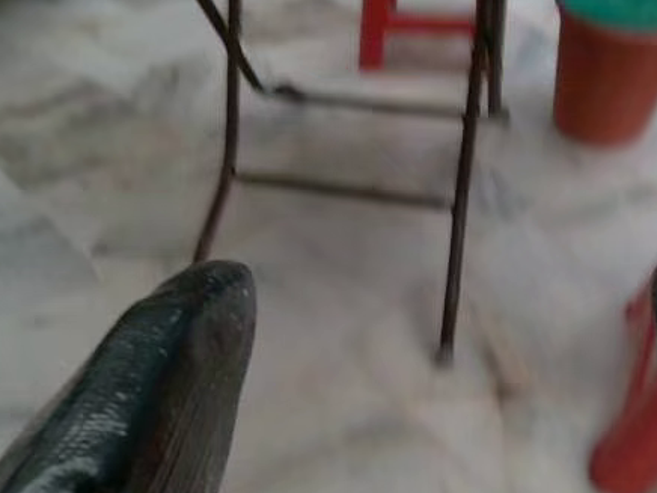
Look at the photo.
Camera distance of the spot at pixel 470,468 (inches)? Return JSON. -> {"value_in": 33.4}
Estimate the distance that separates the spot at pixel 470,468 and the spot at pixel 482,400. [inches] Return JSON. -> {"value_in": 4.2}
Measure the straight-line distance from the spot at pixel 538,459 to the spot at pixel 204,326. [inches] Return JSON. -> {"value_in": 34.9}
